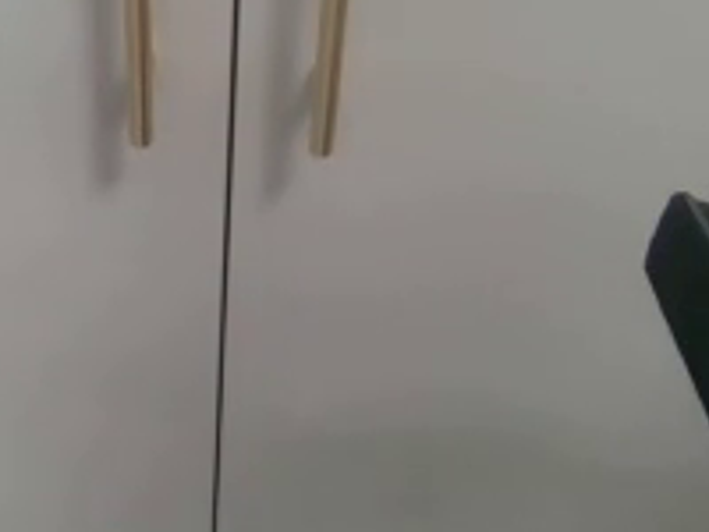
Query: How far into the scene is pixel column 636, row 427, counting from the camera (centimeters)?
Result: Approximately 64.4 centimeters.
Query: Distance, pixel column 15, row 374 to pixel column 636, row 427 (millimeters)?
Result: Estimated: 332 millimeters.
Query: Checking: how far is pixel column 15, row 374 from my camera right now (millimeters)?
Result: That's 596 millimeters.
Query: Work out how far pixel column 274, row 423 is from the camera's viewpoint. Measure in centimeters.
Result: Maybe 63.2 centimeters.
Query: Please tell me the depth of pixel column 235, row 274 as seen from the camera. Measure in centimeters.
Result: 55.5 centimeters, roughly.
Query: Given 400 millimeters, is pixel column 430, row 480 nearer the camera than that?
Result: no
